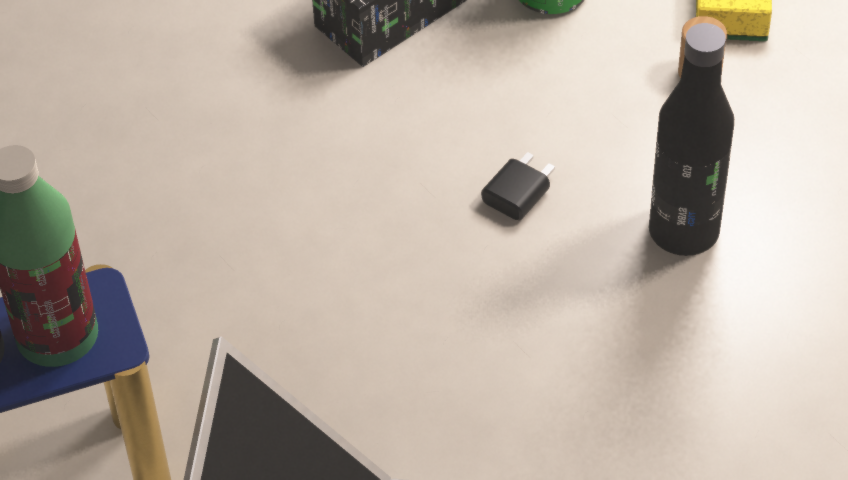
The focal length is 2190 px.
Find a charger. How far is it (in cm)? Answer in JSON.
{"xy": [517, 187], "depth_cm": 184.5}
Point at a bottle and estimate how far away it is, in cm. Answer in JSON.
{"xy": [693, 150], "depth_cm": 171.7}
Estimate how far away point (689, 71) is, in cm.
167.4
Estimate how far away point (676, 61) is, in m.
1.958
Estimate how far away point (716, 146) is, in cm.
171.7
